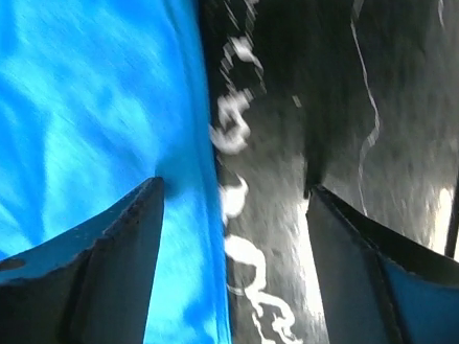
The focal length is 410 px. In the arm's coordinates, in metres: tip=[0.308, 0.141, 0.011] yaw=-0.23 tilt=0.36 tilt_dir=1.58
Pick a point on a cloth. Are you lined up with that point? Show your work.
Cloth: at (52, 91)
Spot straight below the gripper: (233, 188)
Offset right in the picture ≈ -0.059 m
Offset up in the picture ≈ 0.040 m
Picture right, in the arm's axes = (cos(yaw), sin(yaw)) = (cos(-0.23), sin(-0.23)) = (0.974, -0.228)
Picture up, in the arm's axes = (-sin(yaw), cos(yaw)) = (0.228, 0.974)
Move = offset right * picture right + offset up * picture up = -0.059 * (0.974, -0.228) + 0.040 * (0.228, 0.974) = (-0.048, 0.052) m
Target = tip + move = (0.308, 0.141) + (-0.048, 0.052) = (0.260, 0.193) m
Length of the move = sqrt((-0.048)^2 + 0.052^2) = 0.071 m
Lined up (within 0.02 m)? 0.071 >= 0.02, so no
